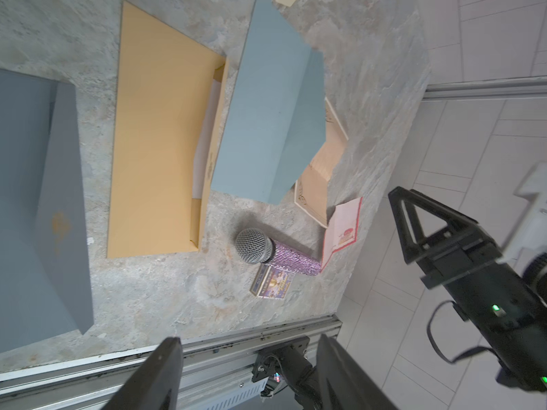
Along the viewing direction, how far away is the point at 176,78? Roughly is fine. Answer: 22 cm
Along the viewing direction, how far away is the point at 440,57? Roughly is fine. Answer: 63 cm
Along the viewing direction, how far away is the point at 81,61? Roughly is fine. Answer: 17 cm
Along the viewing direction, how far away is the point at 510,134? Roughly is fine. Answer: 63 cm
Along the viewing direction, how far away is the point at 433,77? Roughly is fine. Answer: 70 cm
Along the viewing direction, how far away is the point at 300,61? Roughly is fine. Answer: 34 cm
